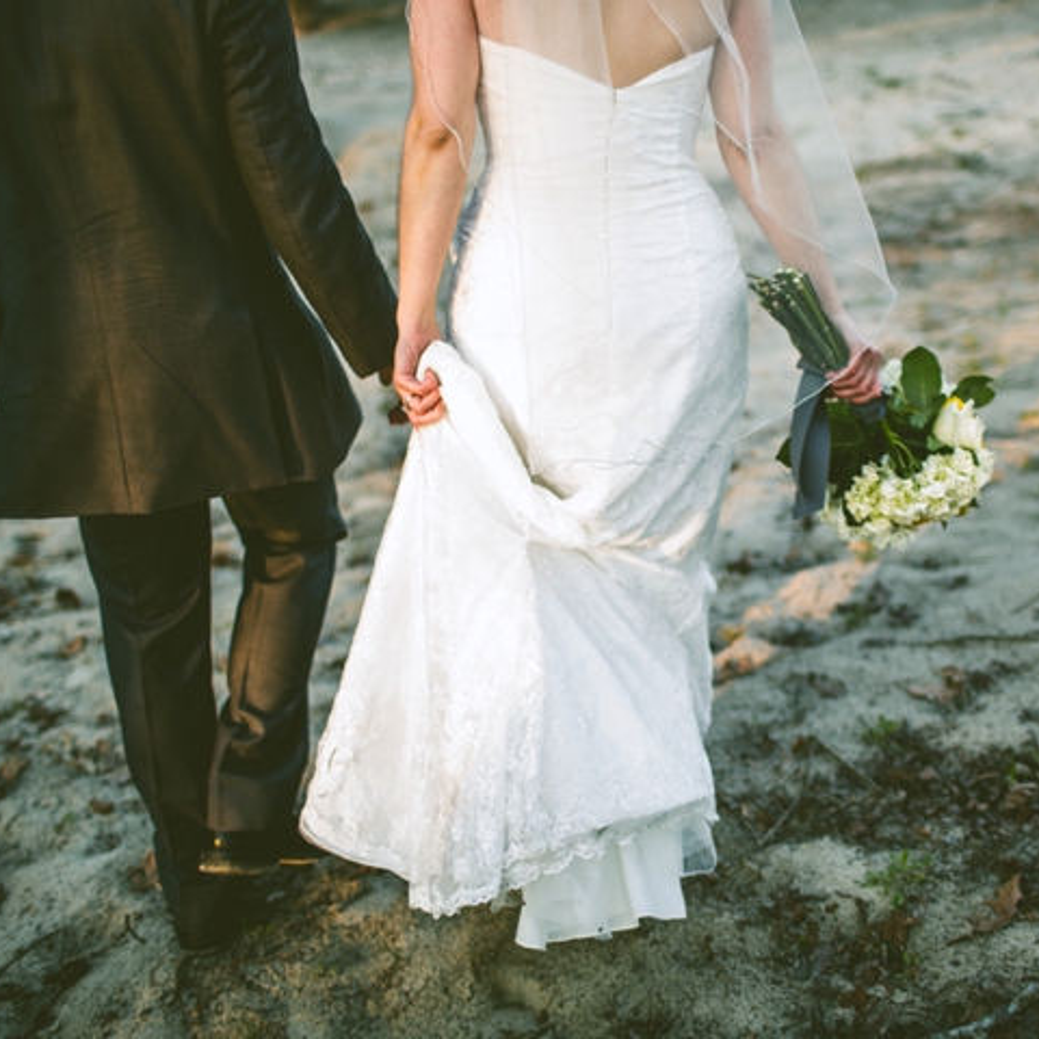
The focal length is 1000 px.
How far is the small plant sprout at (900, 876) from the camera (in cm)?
259.4
